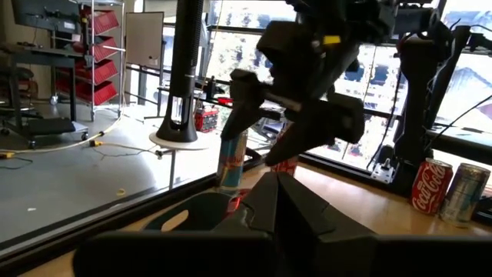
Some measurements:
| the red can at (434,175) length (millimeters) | 121 |
